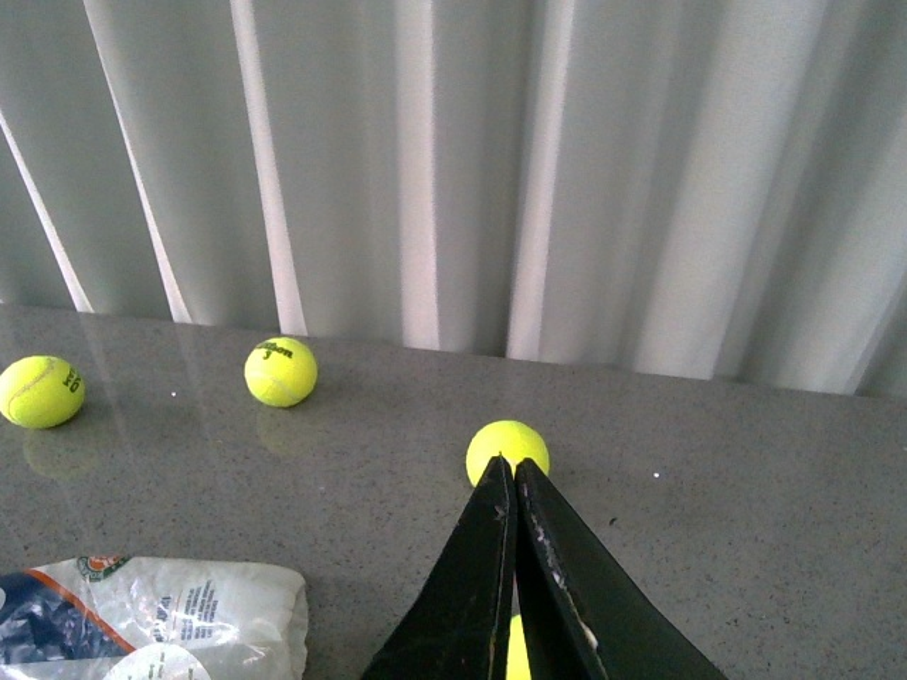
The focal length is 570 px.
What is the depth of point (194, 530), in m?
0.441
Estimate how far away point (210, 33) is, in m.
0.540
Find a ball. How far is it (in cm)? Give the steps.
Location: (43, 390)
Endpoints: (42, 356), (42, 428)
Size in the image = 428 - 356 = 72 px
True size ≈ 6.8 cm
Distance = focal length * true size / size in the image = 570 * 6.8 / 72 = 53.8 cm
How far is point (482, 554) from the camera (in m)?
0.073
